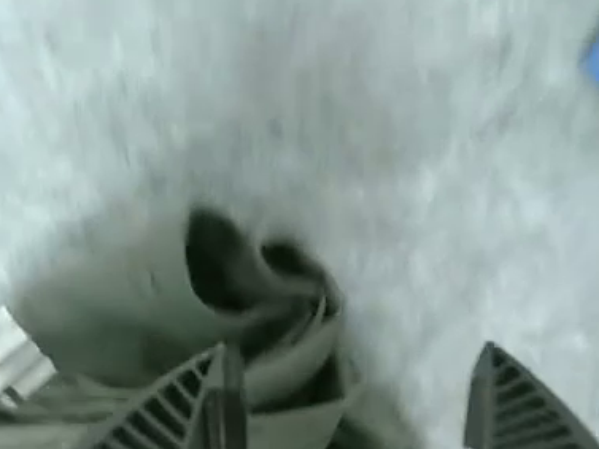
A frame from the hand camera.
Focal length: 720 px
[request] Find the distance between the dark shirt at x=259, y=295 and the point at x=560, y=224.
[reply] Close to 101 millimeters.
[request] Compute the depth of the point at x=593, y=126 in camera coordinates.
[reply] Close to 237 millimeters.
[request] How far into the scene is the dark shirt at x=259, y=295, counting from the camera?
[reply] The camera is 206 millimeters from the dark shirt at x=259, y=295.
